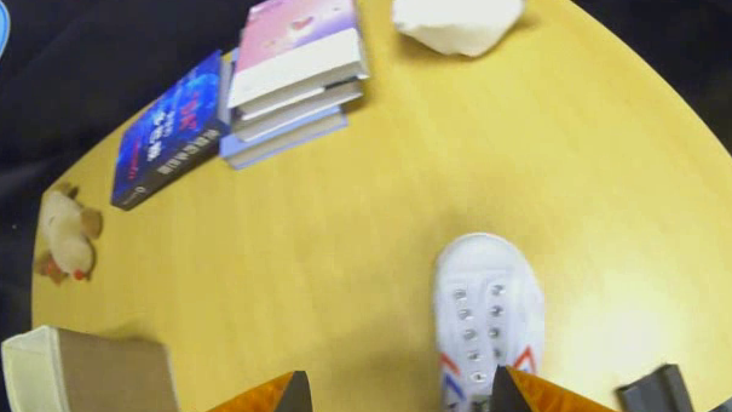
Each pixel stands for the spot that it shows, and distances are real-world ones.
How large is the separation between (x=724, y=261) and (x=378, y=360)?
31.5 centimetres

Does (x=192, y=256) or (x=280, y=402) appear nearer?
(x=280, y=402)

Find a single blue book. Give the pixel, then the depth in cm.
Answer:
(169, 130), 51.2 cm

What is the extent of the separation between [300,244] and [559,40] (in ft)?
1.291

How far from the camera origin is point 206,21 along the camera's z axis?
63.6cm

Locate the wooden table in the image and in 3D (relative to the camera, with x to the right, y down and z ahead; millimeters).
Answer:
(366, 255), at (0, 53, 370)

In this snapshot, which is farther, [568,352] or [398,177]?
[398,177]

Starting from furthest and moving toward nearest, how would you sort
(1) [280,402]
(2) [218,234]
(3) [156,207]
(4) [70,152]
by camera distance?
1. (4) [70,152]
2. (3) [156,207]
3. (2) [218,234]
4. (1) [280,402]

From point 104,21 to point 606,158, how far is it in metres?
0.819

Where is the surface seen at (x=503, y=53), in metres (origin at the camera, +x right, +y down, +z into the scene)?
(0.154, -0.202, 0.406)

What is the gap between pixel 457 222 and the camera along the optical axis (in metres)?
0.344

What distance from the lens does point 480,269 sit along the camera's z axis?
269 mm

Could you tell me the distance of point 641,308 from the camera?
0.241 meters

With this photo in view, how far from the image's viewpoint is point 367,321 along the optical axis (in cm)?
34.0

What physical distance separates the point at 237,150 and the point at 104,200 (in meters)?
0.366

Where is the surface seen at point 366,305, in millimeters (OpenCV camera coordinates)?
(-1, 103, 348)

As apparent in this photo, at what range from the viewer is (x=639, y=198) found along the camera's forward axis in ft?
0.911

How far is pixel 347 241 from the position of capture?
1.262 ft

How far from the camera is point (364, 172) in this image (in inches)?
16.19
